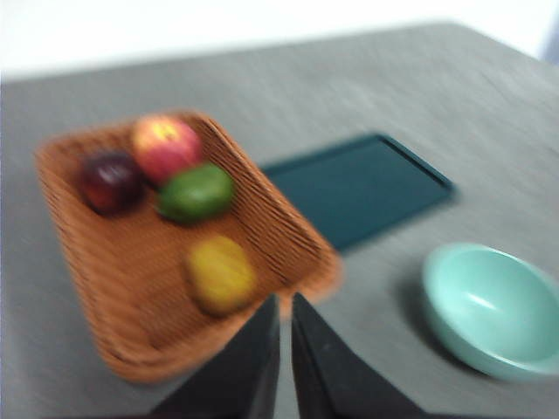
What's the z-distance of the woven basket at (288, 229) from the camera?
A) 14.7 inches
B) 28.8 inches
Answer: A)
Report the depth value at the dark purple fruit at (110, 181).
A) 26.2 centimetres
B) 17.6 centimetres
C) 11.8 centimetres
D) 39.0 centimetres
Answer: D)
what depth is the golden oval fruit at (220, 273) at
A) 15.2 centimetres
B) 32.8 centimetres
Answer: B)
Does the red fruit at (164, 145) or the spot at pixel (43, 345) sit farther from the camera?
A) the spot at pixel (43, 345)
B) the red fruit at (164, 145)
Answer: B)
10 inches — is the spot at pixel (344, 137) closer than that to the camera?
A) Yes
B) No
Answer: B)
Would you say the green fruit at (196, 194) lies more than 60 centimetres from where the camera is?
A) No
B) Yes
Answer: A)
